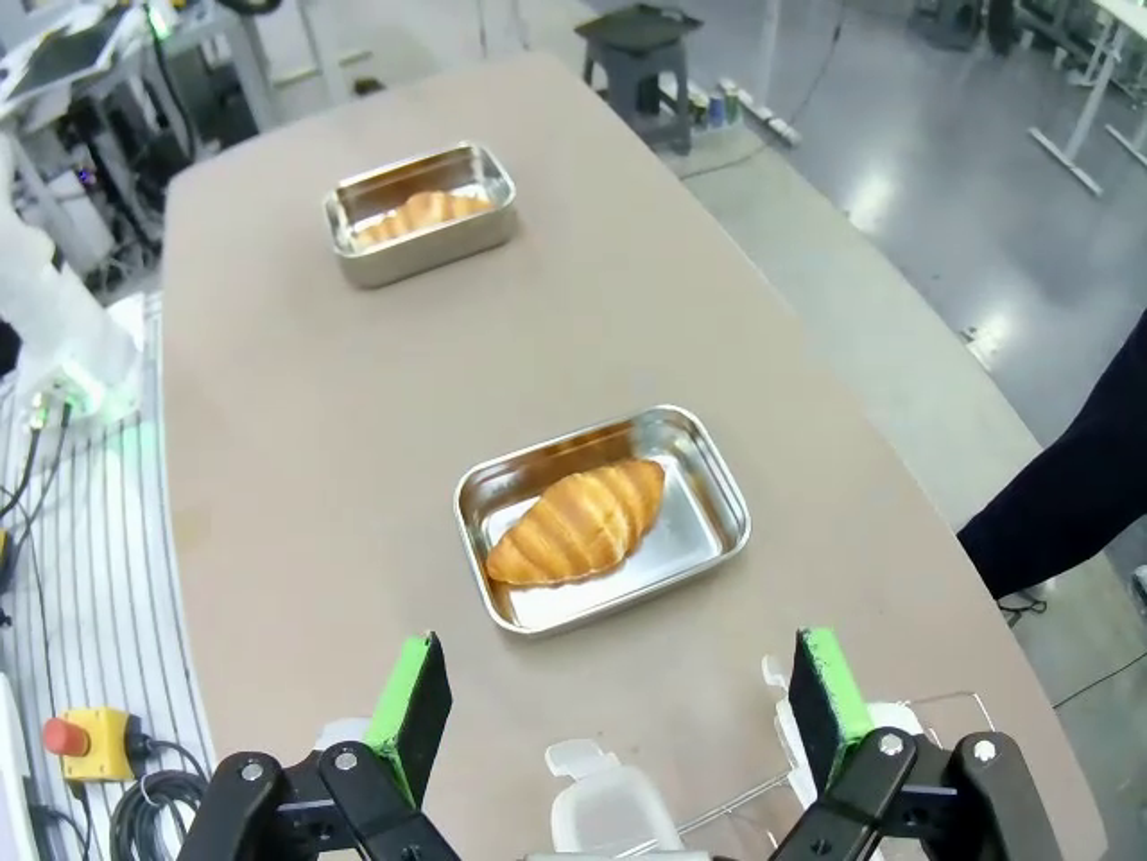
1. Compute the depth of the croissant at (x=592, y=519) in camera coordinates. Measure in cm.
43.5 cm
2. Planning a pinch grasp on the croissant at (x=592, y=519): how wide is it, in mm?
68 mm
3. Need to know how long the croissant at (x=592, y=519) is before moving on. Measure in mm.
129 mm
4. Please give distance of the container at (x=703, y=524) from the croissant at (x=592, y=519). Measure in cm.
9.6 cm
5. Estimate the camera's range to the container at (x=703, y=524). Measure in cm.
47.9 cm
